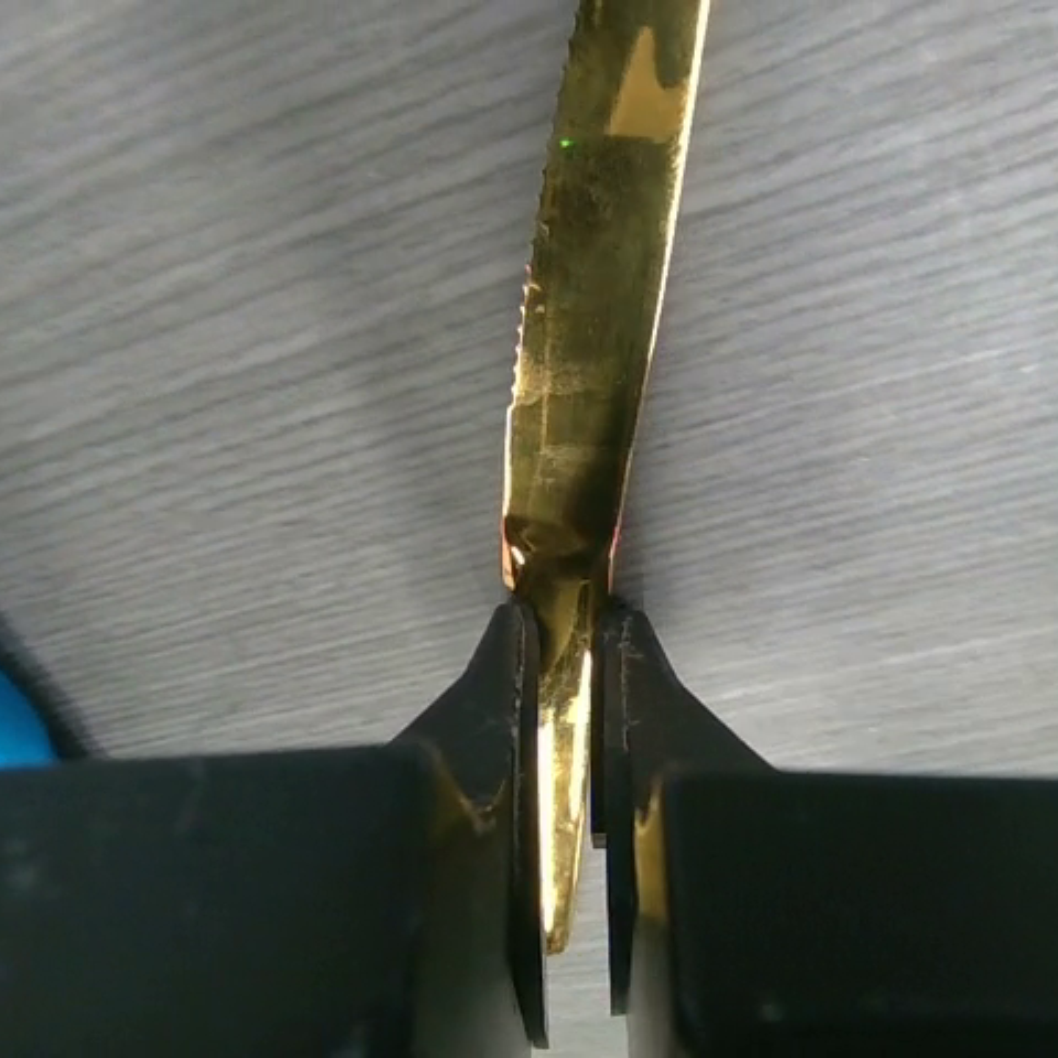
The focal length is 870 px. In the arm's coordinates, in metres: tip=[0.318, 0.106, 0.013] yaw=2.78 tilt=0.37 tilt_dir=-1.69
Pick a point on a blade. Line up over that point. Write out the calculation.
Blade: pixel (598, 270)
Going straight down, the gripper lands at: (582, 632)
Gap right in the image ≈ 0.003 m
Gap up in the image ≈ 0.063 m
Image right, in the arm's axes = (cos(yaw), sin(yaw)) = (cos(2.78), sin(2.78)) = (-0.935, 0.354)
Image up, in the arm's axes = (-sin(yaw), cos(yaw)) = (-0.354, -0.935)
Move = gap right × image right + gap up × image up = 0.003 × (-0.935, 0.354) + 0.063 × (-0.354, -0.935) = (-0.025, -0.058) m
Goal = tip + move = (0.318, 0.106) + (-0.025, -0.058) = (0.293, 0.048) m
Distance to move = √((-0.025)² + (-0.058)²) = 0.063 m
Lined up to begin with (within 0.02 m)? 0.063 ≥ 0.02, so no
